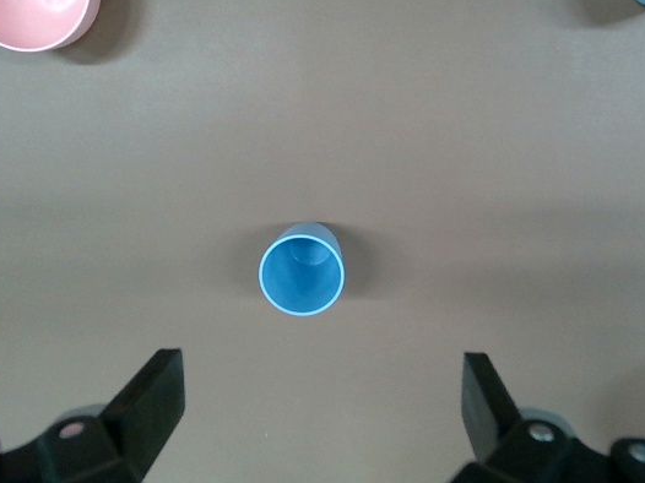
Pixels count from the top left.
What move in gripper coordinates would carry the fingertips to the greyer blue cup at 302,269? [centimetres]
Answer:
The gripper should go 4.9 centimetres left, 7.1 centimetres down and 36.5 centimetres forward.
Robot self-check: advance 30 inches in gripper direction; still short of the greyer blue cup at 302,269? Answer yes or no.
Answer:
no
